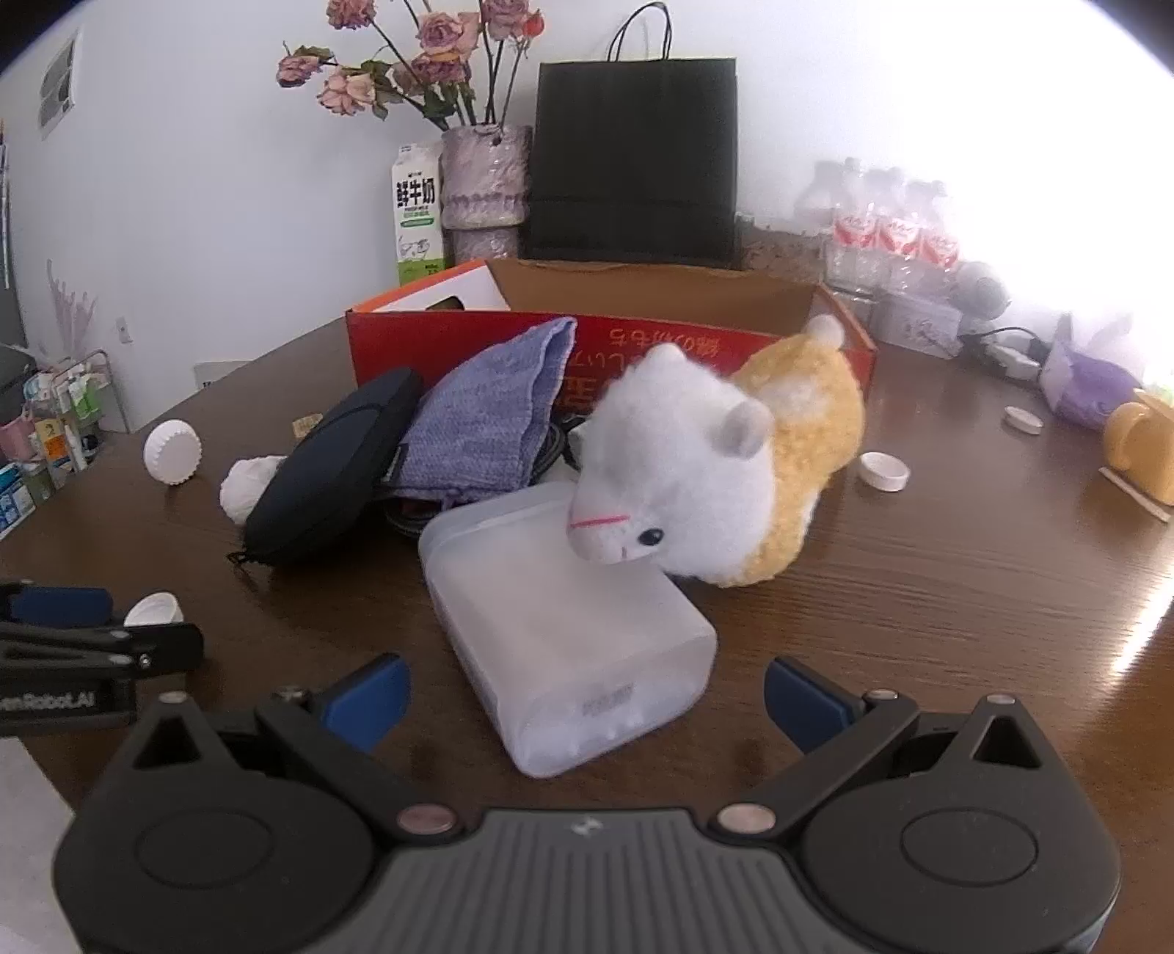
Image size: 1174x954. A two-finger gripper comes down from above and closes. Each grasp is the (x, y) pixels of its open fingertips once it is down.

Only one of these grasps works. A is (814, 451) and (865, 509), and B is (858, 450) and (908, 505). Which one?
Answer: B

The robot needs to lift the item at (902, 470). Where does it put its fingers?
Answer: [[840, 461], [922, 491]]

